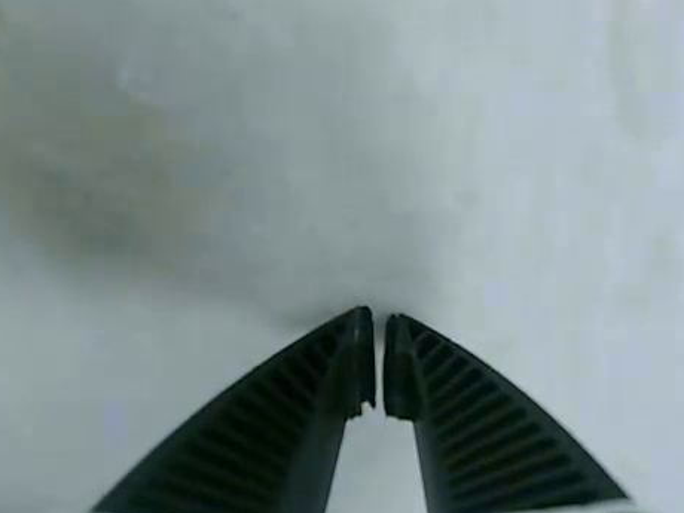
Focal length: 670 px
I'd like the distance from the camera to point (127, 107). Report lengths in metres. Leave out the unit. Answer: 0.113
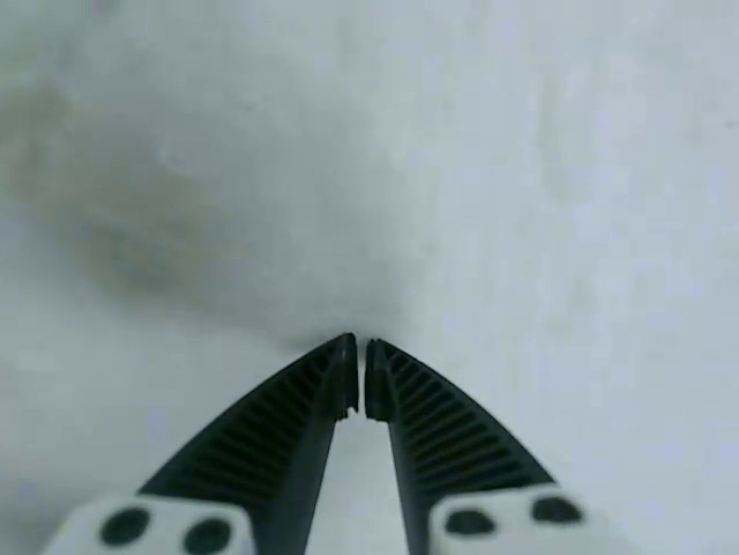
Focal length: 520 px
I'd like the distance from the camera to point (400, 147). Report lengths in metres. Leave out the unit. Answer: 0.107
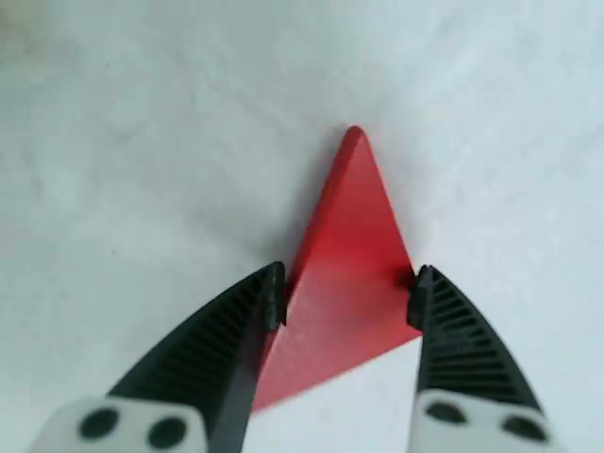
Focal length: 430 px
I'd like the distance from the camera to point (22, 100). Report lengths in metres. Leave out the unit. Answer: 0.113
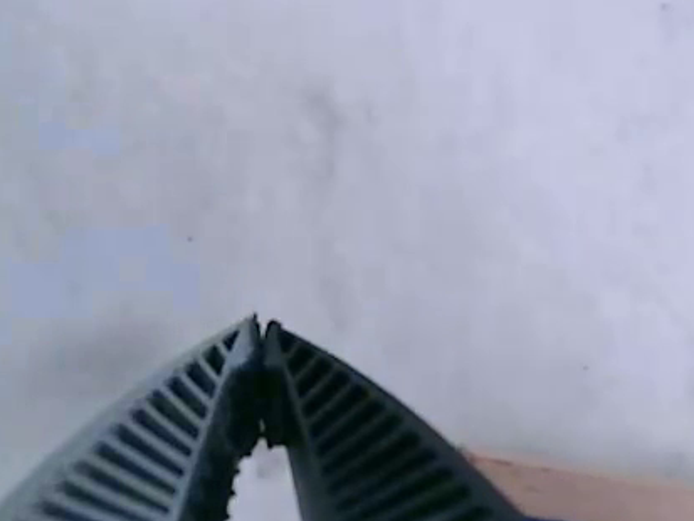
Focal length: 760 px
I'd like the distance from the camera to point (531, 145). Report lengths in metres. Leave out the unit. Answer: 0.142
